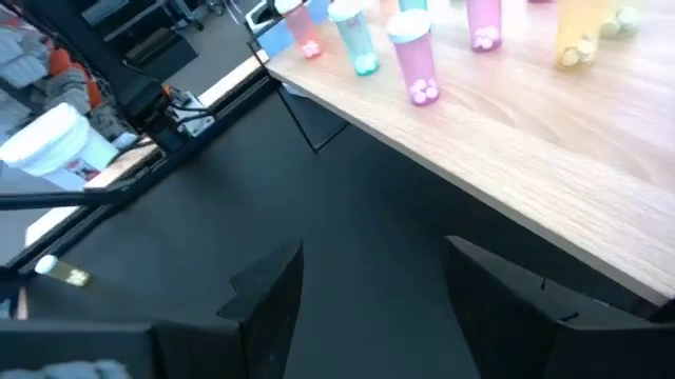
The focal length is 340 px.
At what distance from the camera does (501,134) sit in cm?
21.3

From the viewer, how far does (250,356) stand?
0.202ft

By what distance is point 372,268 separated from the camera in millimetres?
352

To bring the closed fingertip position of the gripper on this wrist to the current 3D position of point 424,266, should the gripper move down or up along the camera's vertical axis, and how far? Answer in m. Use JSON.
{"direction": "down", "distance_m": 0.056}

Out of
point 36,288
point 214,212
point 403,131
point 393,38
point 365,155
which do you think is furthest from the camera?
point 36,288

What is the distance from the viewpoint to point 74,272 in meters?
0.508

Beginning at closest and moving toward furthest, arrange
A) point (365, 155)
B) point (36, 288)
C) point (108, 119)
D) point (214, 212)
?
point (365, 155)
point (214, 212)
point (36, 288)
point (108, 119)

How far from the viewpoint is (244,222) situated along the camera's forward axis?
467mm

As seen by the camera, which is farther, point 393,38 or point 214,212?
point 214,212

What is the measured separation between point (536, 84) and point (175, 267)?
1.521ft

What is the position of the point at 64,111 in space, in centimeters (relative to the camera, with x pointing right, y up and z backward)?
(-156.0, 45.8, -191.5)

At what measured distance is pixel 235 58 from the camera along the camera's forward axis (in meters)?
2.813

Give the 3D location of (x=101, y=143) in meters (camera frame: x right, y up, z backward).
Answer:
(-1.448, 0.291, -2.058)

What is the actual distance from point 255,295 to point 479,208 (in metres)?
0.323

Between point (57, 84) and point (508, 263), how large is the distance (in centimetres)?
298.8

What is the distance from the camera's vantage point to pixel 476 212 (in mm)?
346

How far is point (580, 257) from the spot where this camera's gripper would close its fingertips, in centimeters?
12.0

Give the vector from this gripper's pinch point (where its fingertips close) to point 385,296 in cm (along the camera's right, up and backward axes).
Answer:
(3.5, -8.4, -22.0)

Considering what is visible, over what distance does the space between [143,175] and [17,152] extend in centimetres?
185.3

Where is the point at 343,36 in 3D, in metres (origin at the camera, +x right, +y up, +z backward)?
(0.004, 0.130, -0.283)

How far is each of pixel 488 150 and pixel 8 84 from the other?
105.37 inches

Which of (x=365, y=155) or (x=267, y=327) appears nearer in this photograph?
(x=267, y=327)

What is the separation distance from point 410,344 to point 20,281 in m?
0.667

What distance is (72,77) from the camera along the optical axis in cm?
238.5

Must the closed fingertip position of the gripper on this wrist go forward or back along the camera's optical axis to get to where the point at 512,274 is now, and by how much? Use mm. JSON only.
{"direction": "back", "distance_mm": 33}

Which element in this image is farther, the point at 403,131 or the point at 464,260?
the point at 403,131

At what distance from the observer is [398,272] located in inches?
13.37
